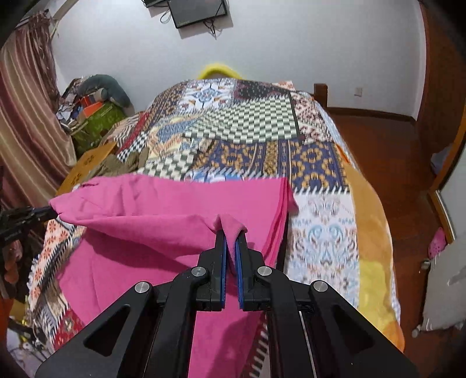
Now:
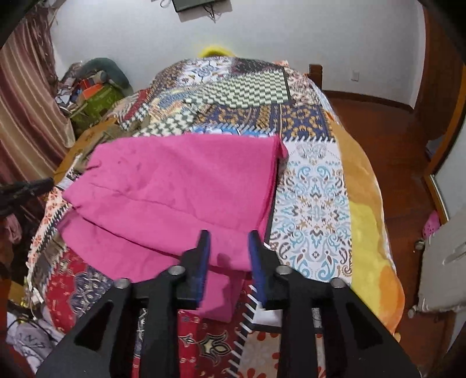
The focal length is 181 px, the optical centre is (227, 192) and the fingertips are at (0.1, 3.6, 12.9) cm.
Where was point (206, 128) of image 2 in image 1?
[208, 175]
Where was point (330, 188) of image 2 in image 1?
[342, 252]
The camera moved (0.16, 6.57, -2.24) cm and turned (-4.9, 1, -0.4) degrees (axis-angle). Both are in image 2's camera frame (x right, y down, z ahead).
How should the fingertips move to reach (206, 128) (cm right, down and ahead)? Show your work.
In image 1: (208, 175)
Lens distortion: too large to triangulate
Depth ≈ 33.1 cm
Right of the camera ≈ -4.0 cm
Down from the camera ≈ -12.3 cm
From the fingertips = (right, down, depth) - fingertips = (-4.0, -12.3, 33.1) - (0.1, 3.6, 12.9) = (-4.1, -15.9, 20.2) cm
Between the fingers? no
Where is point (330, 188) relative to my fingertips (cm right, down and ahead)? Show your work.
In image 1: (342, 252)
Lens distortion: too large to triangulate
Depth ≈ 21.2 cm
Right of the camera ≈ 13.7 cm
Down from the camera ≈ -0.6 cm
From the fingertips = (right, down, depth) - fingertips = (13.7, -0.6, 21.2) - (0.1, 3.6, 12.9) = (13.6, -4.2, 8.3) cm
Between the fingers? no
